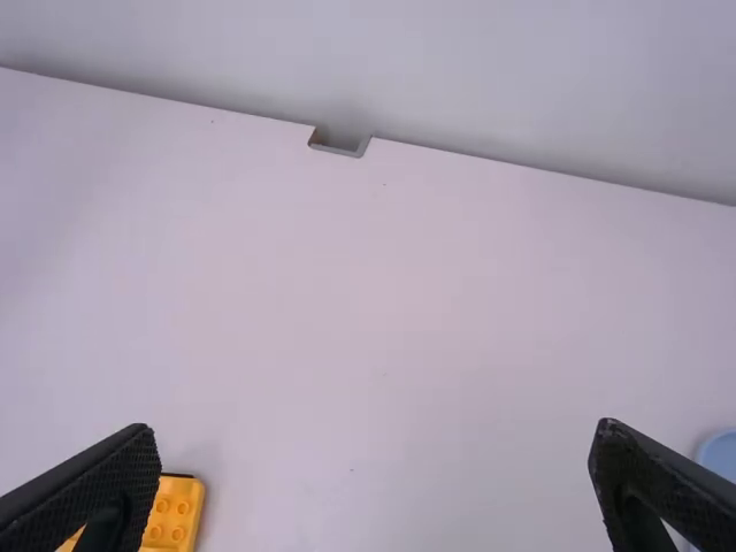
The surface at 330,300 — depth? 398 millimetres
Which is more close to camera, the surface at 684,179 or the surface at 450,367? the surface at 450,367
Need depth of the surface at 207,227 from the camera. 448 millimetres
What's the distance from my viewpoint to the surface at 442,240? 415 millimetres
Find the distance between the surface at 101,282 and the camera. 431 millimetres
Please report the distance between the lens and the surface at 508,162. 474 millimetres
